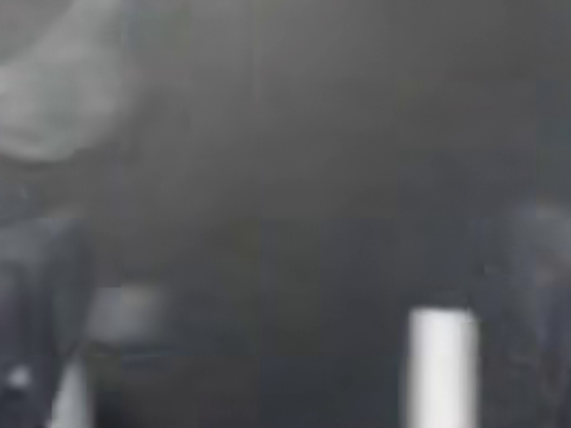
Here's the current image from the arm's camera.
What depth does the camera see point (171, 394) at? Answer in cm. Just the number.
44.6

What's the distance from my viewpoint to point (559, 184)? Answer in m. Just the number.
0.455

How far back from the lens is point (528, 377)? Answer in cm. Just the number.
42.3

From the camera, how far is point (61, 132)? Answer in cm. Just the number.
49.8

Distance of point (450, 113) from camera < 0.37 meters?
nope

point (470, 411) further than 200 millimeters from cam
yep

